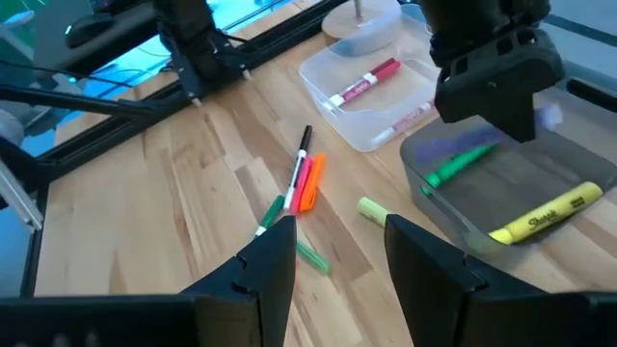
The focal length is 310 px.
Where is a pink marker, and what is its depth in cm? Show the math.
Location: (387, 68)
Edges: (333, 103), (399, 61)
Apparent span = √((399 − 333)² + (103 − 61)²) = 78 px
Physical span ≈ 12.1 cm
Depth = focal length × physical span / apparent span = 310 × 12.1 / 78 = 48.1 cm
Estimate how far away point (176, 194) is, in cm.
46.1
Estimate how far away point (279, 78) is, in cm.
56.5
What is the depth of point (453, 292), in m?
0.06
